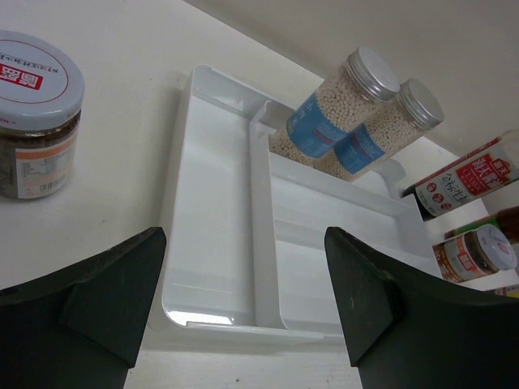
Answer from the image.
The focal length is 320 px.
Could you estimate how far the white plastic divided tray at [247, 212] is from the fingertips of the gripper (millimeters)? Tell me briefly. The white plastic divided tray at [247, 212] lies roughly 178 mm from the fingertips.
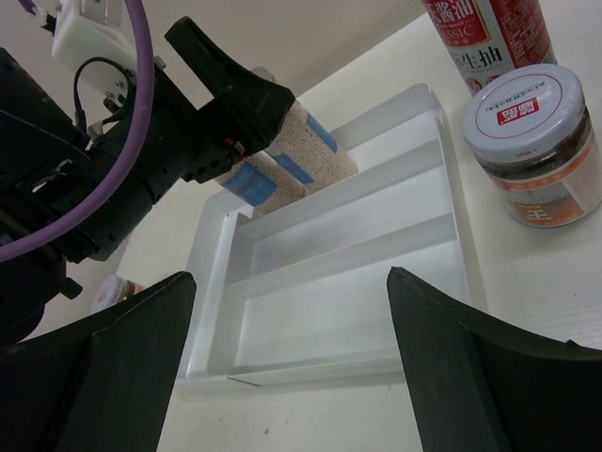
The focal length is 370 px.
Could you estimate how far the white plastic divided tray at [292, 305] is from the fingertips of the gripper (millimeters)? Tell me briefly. The white plastic divided tray at [292, 305] lies roughly 242 mm from the fingertips.
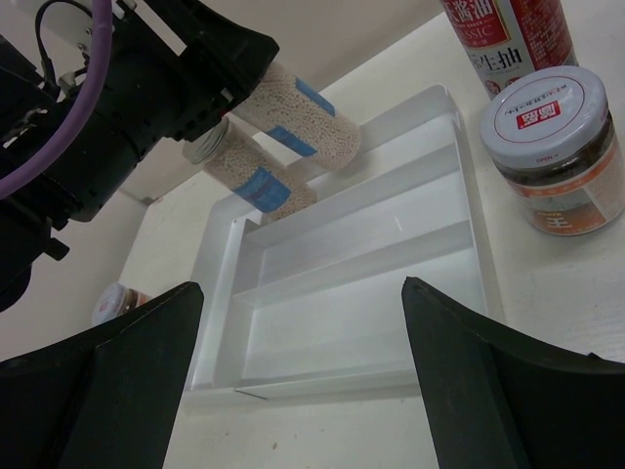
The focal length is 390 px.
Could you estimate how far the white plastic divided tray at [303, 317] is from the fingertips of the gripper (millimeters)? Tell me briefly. The white plastic divided tray at [303, 317] lies roughly 239 mm from the fingertips.
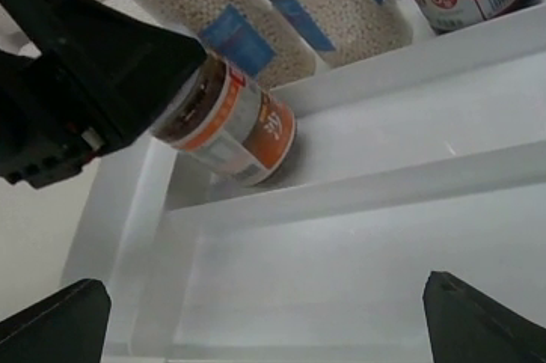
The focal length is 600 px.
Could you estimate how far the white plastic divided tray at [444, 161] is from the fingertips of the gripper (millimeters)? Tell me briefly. The white plastic divided tray at [444, 161] lies roughly 176 mm from the fingertips.
